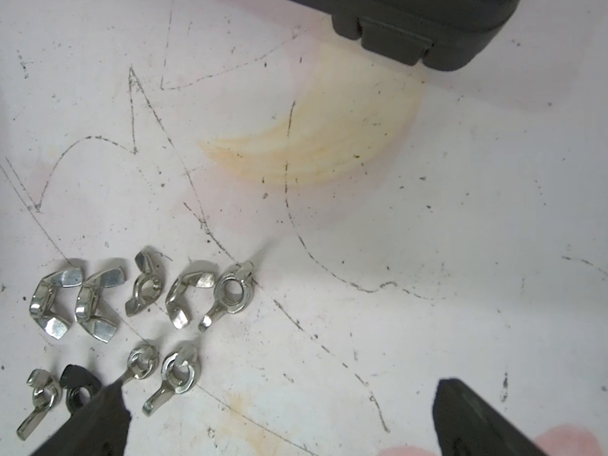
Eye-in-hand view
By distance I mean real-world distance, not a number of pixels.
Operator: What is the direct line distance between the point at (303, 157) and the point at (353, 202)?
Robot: 3.5cm
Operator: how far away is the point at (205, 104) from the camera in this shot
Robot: 18.5cm
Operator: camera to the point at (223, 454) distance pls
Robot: 17.8cm
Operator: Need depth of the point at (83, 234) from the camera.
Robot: 18.9cm
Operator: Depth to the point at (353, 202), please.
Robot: 17.6cm
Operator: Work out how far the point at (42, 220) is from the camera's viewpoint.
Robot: 19.2cm
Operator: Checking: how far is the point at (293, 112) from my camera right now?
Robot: 18.0cm
